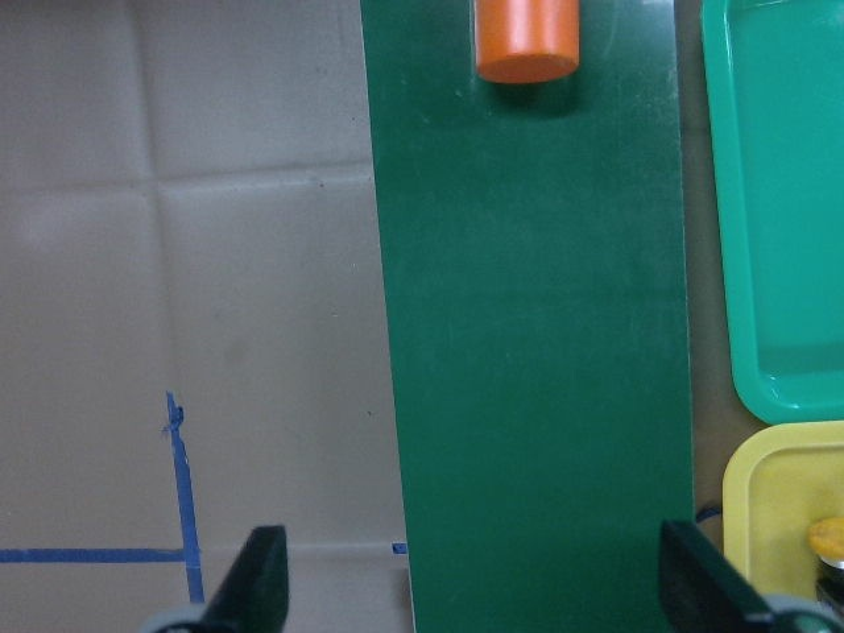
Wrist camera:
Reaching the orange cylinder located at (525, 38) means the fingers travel 3.1 centimetres to the right, 16.7 centimetres up and 11.5 centimetres forward.
